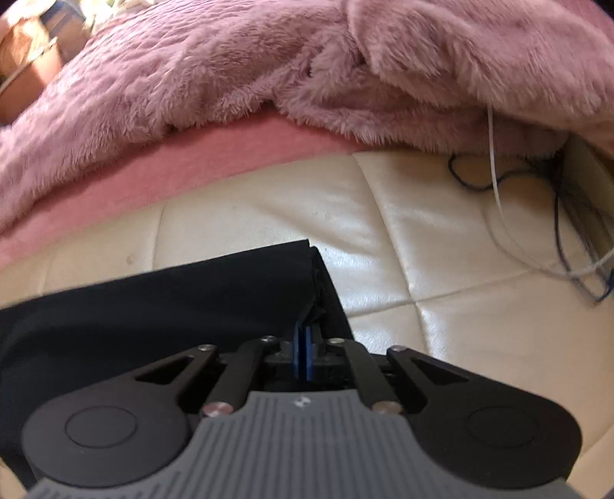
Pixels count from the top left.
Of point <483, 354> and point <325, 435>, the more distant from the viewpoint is point <483, 354>.
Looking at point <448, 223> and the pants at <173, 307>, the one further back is point <448, 223>.
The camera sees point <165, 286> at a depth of 166 mm.
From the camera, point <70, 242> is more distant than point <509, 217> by 69 mm.
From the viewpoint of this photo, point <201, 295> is 163 mm away.
